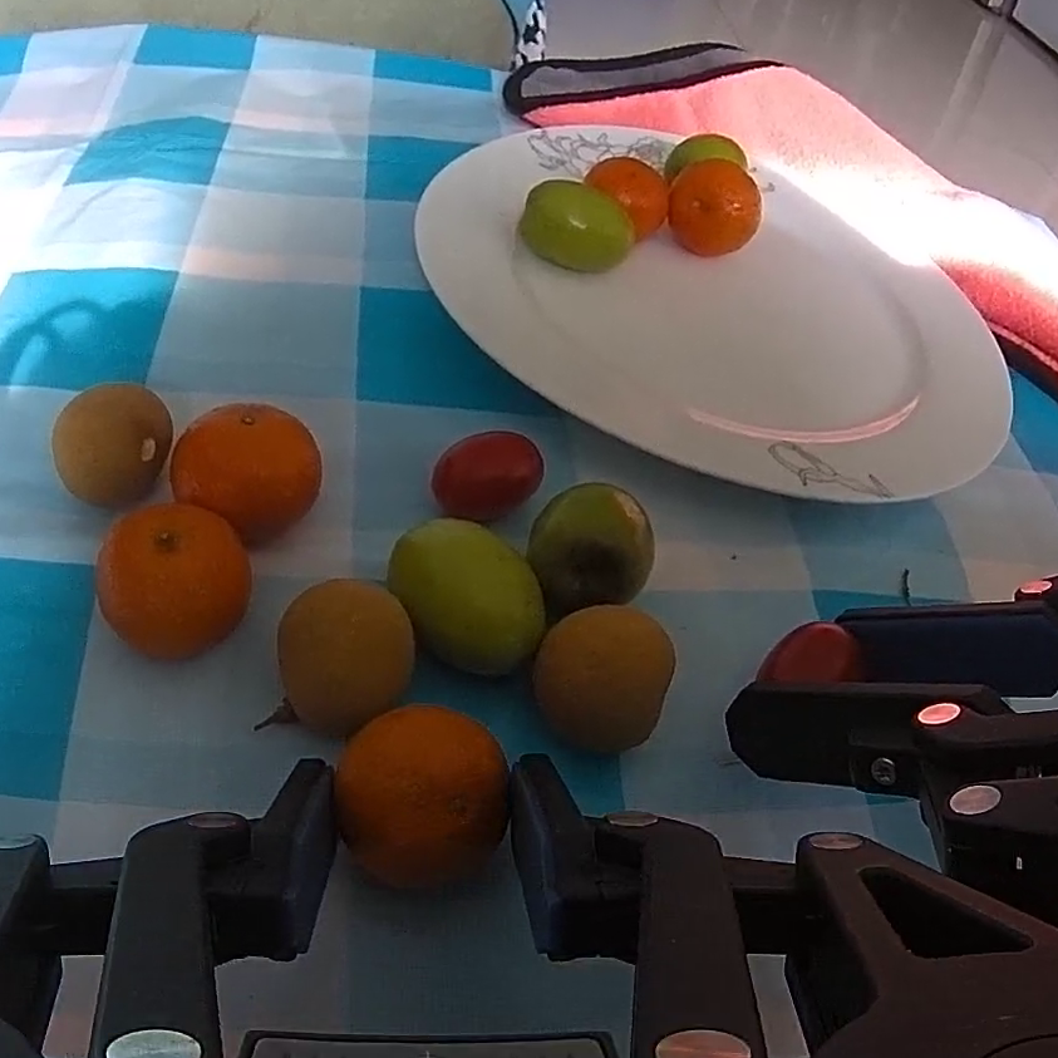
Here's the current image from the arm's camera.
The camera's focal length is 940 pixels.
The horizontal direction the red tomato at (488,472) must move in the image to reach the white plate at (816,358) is right.
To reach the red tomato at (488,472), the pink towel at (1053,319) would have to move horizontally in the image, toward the left.
